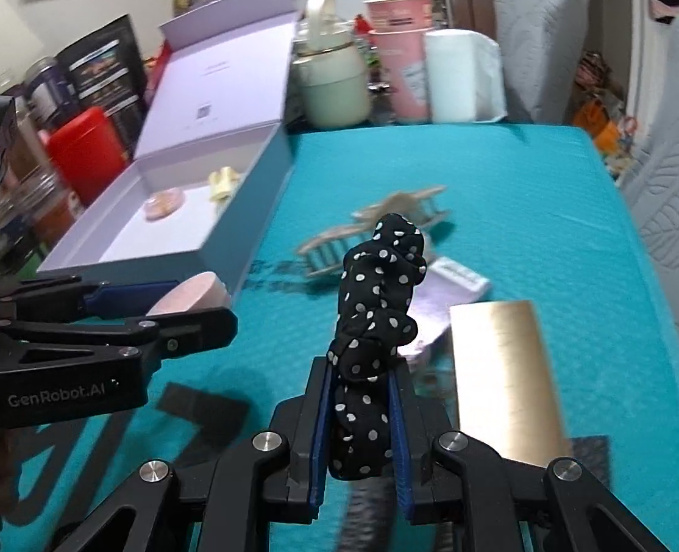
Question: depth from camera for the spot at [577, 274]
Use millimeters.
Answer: About 219 millimeters.

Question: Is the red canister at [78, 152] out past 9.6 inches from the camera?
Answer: Yes.

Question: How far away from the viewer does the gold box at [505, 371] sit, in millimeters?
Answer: About 152 millimeters.

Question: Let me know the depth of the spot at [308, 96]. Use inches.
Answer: About 18.2 inches.

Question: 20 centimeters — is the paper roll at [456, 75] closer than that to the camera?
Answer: No.

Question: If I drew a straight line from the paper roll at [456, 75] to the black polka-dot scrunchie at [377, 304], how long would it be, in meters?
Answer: About 0.379 meters.

